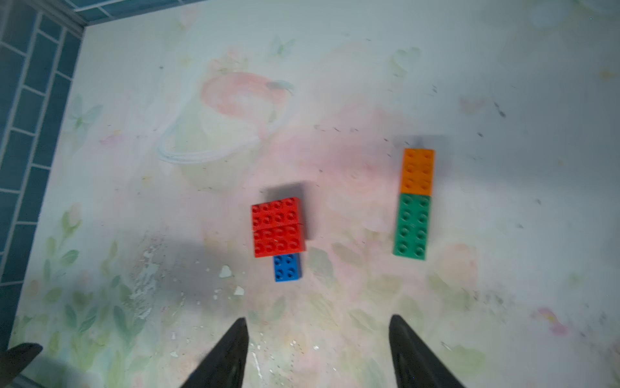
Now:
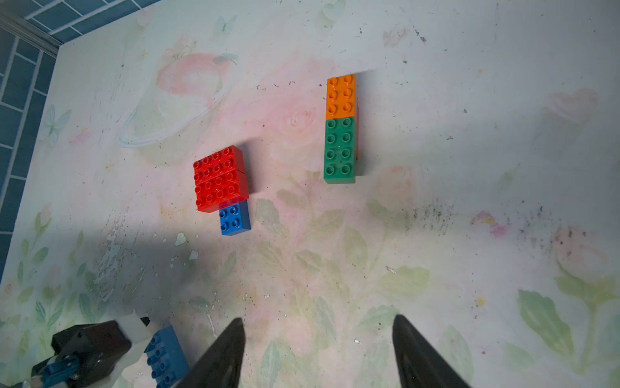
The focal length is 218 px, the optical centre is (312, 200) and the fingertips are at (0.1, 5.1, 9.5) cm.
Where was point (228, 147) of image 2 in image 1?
[289, 196]
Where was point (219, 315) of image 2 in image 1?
[265, 356]
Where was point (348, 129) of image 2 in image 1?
[424, 209]
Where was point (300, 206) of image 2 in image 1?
[356, 264]
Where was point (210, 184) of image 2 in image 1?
[269, 234]
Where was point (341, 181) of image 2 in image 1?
[409, 256]
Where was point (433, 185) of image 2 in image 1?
[497, 271]
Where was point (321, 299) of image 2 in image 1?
[372, 361]
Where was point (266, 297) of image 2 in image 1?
[315, 348]
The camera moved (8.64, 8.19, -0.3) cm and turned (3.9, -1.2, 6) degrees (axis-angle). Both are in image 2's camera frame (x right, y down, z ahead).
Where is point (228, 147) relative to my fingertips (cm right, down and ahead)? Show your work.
In image 1: (289, 196)
Lens distortion: small
With the camera's turn undone = (289, 196) rotated by (-3.9, 1.2, -6) degrees = (294, 213)
Parallax in x = 294 - 228 = 66 px
Pixels from centre = 294 - 312 = -18 px
Depth = (focal length * move right - pixels from centre * move ahead) / parallax = (218 * 8.64 - (-18) * (-0.3)) / 66 = (1883.52 - 5.4) / 66 = 1878.12 / 66 = 28.5 cm
Right of the camera ≈ -11.1 cm
Down from the camera ≈ -6.4 cm
Offset = (right, down, depth) - fingertips = (-11.1, -6.4, 28.5) - (0.1, 5.1, 9.5) = (-11.2, -11.5, 19.0) cm
Between the fingers? no
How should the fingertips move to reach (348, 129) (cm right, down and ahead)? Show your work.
In image 1: (424, 209)
Lens distortion: small
With the camera's turn undone = (424, 209) rotated by (-3.9, 1.2, -6) degrees = (431, 212)
Parallax in x = 431 - 348 = 83 px
Pixels from centre = 431 - 312 = 119 px
Depth = (focal length * move right - pixels from centre * move ahead) / parallax = (218 * 8.64 - 119 * (-0.3)) / 83 = (1883.52 - (-35.7)) / 83 = 1919.22 / 83 = 23.1 cm
Right of the camera ≈ 3.8 cm
Down from the camera ≈ -7.1 cm
Offset = (right, down, depth) - fingertips = (3.8, -7.1, 23.1) - (0.1, 5.1, 9.5) = (3.7, -12.2, 13.6) cm
Between the fingers? no
